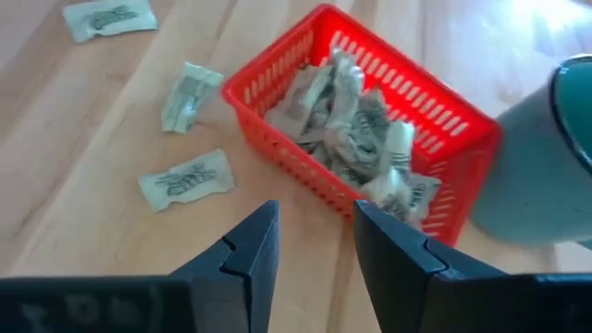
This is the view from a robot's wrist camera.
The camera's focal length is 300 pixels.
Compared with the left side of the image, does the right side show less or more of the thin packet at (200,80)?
Less.
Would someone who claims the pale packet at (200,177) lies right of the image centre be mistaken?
Yes.
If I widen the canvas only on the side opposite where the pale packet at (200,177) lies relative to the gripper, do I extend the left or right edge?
Right.
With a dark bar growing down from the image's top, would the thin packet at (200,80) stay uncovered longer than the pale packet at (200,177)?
No.
